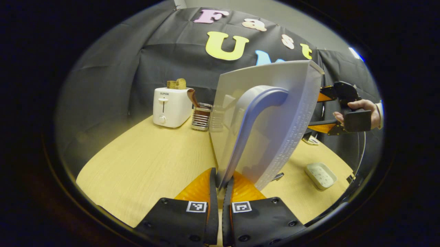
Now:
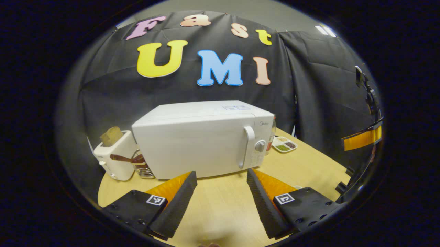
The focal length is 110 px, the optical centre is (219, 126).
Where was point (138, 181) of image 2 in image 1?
[187, 131]
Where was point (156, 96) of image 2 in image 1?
[214, 73]
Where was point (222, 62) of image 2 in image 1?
hidden
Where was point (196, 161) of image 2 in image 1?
hidden
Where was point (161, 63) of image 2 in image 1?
[226, 50]
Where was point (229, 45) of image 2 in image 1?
[278, 51]
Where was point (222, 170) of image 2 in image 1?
hidden
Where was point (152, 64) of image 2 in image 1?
[219, 48]
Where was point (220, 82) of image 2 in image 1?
hidden
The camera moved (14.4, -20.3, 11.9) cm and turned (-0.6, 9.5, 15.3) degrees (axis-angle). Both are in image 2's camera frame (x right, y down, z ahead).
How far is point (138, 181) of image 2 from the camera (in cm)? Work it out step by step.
Match in image 1: (187, 131)
Lens distortion: too large to triangulate
Depth by eye ≈ 30.8 cm
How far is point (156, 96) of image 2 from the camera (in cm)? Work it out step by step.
Match in image 1: (214, 73)
Lens distortion: too large to triangulate
Depth by eye ≈ 61.9 cm
